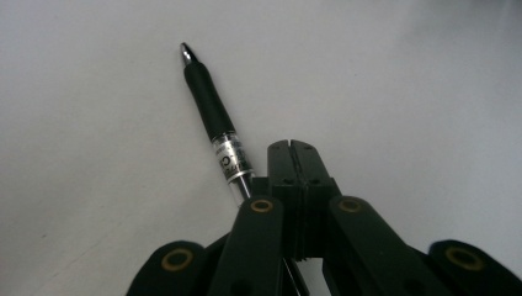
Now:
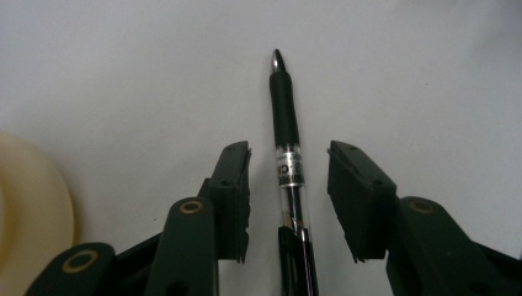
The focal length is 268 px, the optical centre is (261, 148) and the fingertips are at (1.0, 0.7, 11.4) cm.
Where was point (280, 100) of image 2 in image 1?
[200, 91]
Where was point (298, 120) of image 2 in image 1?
[228, 110]
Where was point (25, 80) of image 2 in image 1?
out of view
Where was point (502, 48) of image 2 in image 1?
[426, 41]
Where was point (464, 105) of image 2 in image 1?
[394, 95]
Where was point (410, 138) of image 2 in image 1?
[340, 130]
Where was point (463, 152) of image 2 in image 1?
[394, 143]
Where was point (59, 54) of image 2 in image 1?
out of view
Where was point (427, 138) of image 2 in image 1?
[358, 130]
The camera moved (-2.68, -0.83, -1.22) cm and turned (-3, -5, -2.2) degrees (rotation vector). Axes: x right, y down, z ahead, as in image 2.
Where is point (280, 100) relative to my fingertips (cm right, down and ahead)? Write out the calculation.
Same point in image 1: (200, 91)
Lens distortion: small
Without the rotation = (200, 91) rotated by (3, 5, 2.2) degrees = (226, 75)
Shift in x = 226 − 280 = -54 px
Pixels from centre = 226 − 261 = -35 px
Depth = (focal length × move right − pixels from centre × move ahead) ÷ shift = (268 × (-2.68) − (-35) × (-1.22)) ÷ (-54) = (-718.24 − 42.7) ÷ (-54) = -760.94 ÷ (-54) = 14.1 cm
Right of the camera = (x − centre x) × depth ÷ focal length = (280 − 261) × 14.1 ÷ 268 = 1.0 cm
Down from the camera = (y − centre y) × depth ÷ focal length = (100 − 148) × 14.1 ÷ 268 = -2.5 cm
Offset = (right, down, depth) − fingertips = (1.0, -2.5, 14.1) − (1.0, 0.7, 11.4) = (0.0, -3.2, 2.7) cm
Between the fingers? no
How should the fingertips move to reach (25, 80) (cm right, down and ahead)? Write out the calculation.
Same point in image 1: out of view, so can't triangulate
Depth by eye ≈ 14.9 cm
Right of the camera ≈ -13.3 cm
Down from the camera ≈ -3.8 cm
Offset = (right, down, depth) − fingertips = (-13.3, -3.8, 14.9) − (1.0, 0.7, 11.4) = (-14.3, -4.5, 3.5) cm
Between the fingers? no
